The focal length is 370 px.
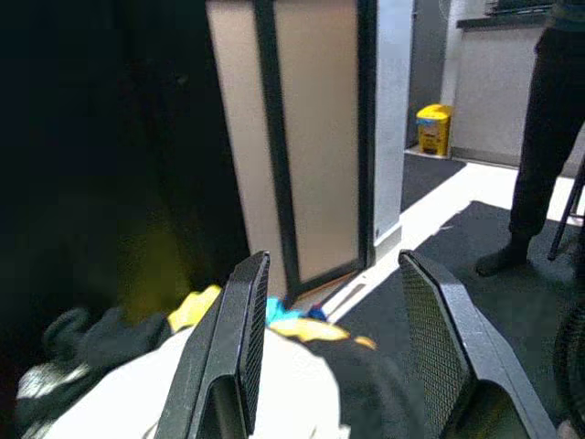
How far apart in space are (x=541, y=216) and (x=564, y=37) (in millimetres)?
526

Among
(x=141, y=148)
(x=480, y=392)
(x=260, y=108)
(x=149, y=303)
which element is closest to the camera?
(x=480, y=392)

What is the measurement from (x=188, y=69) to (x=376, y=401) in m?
0.407

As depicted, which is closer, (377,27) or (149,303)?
(149,303)

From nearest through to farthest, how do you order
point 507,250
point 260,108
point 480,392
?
point 480,392, point 260,108, point 507,250

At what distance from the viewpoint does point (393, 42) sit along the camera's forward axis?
3.588ft

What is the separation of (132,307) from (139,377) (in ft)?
0.654

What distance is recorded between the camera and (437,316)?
8.4 centimetres

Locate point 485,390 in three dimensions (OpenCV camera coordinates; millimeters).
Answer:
(36, 33, 68)

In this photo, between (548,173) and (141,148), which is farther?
(548,173)

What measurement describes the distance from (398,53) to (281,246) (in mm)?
685

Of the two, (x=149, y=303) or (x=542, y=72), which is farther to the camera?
(x=542, y=72)

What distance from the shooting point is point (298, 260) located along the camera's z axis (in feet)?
3.844

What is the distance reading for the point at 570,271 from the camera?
1.227 m

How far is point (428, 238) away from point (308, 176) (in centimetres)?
66.0

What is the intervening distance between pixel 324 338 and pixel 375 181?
0.934m

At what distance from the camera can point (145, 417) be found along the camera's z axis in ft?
0.905

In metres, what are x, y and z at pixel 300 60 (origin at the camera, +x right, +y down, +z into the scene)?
(0.016, -0.388, 0.946)

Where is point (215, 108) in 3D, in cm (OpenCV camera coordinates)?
(-10.5, -13.9, 49.4)

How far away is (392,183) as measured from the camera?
4.302 feet

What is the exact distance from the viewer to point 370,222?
4.197 feet

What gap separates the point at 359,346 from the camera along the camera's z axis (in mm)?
371

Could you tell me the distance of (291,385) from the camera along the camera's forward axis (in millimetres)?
280
